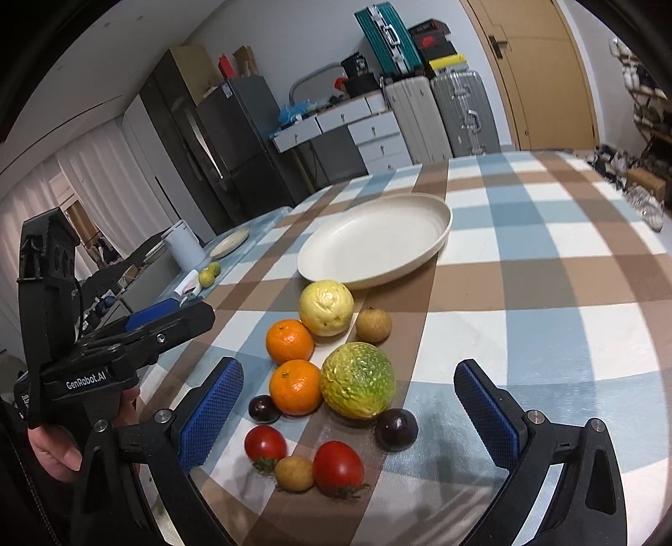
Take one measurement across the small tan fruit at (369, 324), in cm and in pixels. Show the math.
Real size ≈ 2.8 cm
Edges: (355, 322), (391, 328)
Size in pixels = √((391 - 355)² + (328 - 322)²) = 36 px
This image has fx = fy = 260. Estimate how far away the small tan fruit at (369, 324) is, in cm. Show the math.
Distance = focal length × real size / size in pixels = 260 × 2.8 / 36 = 20.2 cm
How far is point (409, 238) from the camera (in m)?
0.303
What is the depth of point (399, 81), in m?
1.268
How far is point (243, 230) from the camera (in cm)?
103.8
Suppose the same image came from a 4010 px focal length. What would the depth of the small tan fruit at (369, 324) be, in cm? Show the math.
Distance = focal length × real size / size in pixels = 4010 × 2.8 / 36 = 311.9 cm
